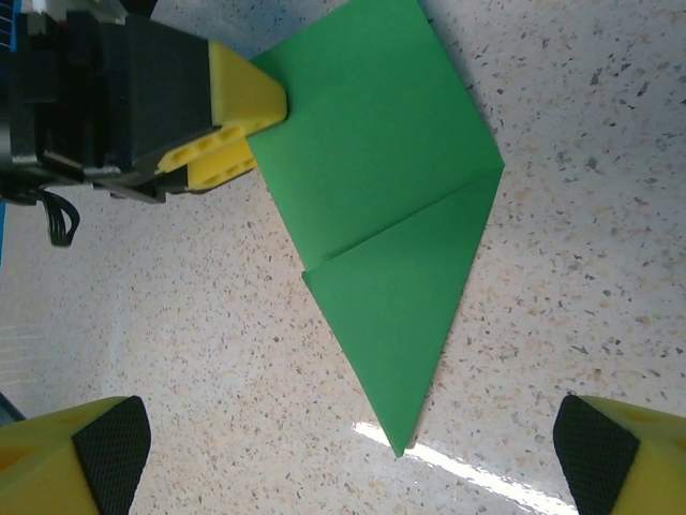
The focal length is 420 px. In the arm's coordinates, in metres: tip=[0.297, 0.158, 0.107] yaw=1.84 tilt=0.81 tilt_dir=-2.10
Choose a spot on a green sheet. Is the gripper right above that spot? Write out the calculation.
Green sheet: at (384, 140)
Going straight down, the gripper lands at: (493, 361)
Error right in the image ≈ -0.037 m
Error up in the image ≈ 0.096 m
Image right, in the arm's axes = (cos(yaw), sin(yaw)) = (cos(1.84), sin(1.84)) = (-0.266, 0.964)
Image up, in the arm's axes = (-sin(yaw), cos(yaw)) = (-0.964, -0.266)
Move = error right × image right + error up × image up = -0.037 × (-0.266, 0.964) + 0.096 × (-0.964, -0.266) = (-0.083, -0.061) m
Goal = tip + move = (0.297, 0.158) + (-0.083, -0.061) = (0.214, 0.097) m
Length of the move = √((-0.083)² + (-0.061)²) = 0.103 m
Lined up (within 0.02 m)? 0.103 ≥ 0.02, so no
